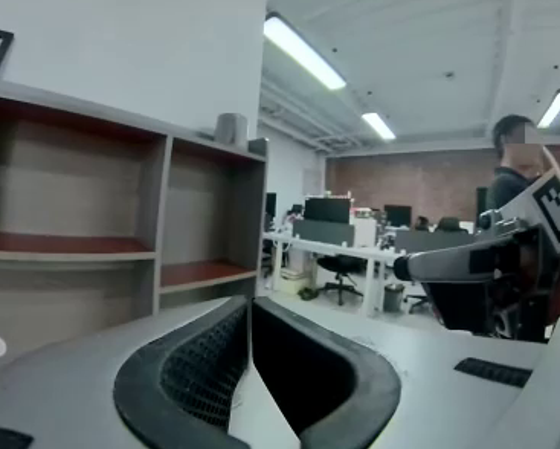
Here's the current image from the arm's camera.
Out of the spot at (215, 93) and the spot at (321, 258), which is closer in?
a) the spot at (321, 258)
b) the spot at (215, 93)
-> b
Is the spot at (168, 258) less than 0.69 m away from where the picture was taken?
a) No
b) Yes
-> b
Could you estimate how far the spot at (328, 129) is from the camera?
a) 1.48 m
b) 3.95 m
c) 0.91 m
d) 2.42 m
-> b
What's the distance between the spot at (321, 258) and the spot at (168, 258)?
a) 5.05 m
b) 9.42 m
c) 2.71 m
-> c
